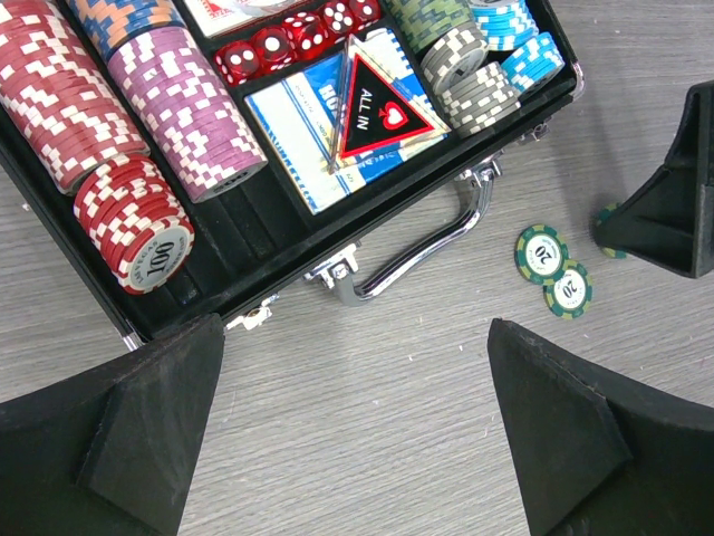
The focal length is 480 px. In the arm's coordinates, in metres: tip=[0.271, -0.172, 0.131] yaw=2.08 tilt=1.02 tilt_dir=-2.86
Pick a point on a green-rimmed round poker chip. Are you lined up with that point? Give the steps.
Green-rimmed round poker chip: at (541, 254)
Where the gripper would land, going straight down: (278, 325)
Error right in the image ≈ 0.172 m
Error up in the image ≈ 0.047 m
Image right, in the arm's axes = (cos(yaw), sin(yaw)) = (cos(2.08), sin(2.08)) = (-0.487, 0.873)
Image up, in the arm's axes = (-sin(yaw), cos(yaw)) = (-0.873, -0.487)
Move = error right × image right + error up × image up = 0.172 × (-0.487, 0.873) + 0.047 × (-0.873, -0.487) = (-0.125, 0.127) m
New position = tip + move = (0.271, -0.172) + (-0.125, 0.127) = (0.146, -0.045) m
Distance to move = √((-0.125)² + 0.127²) = 0.178 m
Lined up (within 0.02 m)? 0.178 ≥ 0.02, so no
